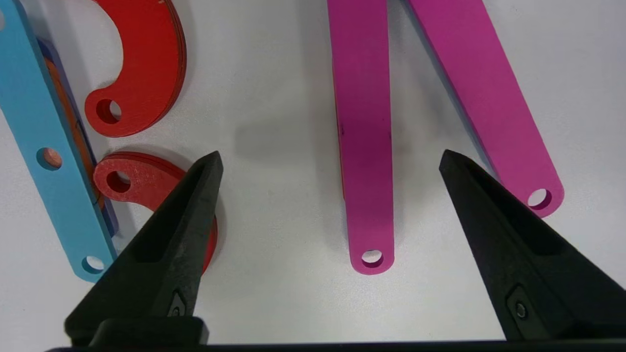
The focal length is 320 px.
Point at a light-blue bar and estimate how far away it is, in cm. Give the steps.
Pixel: (43, 146)
Edge pixels: (20, 151), (71, 132)
Size in pixels = √((71 - 20)² + (151 - 132)²) = 54 px
Physical size ≈ 2.1 cm
Depth = focal length · physical size / size in pixels = 320 · 2.1 / 54 = 12.4 cm
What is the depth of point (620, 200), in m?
0.14
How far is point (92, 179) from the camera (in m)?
0.13
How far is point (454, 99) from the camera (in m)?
0.13
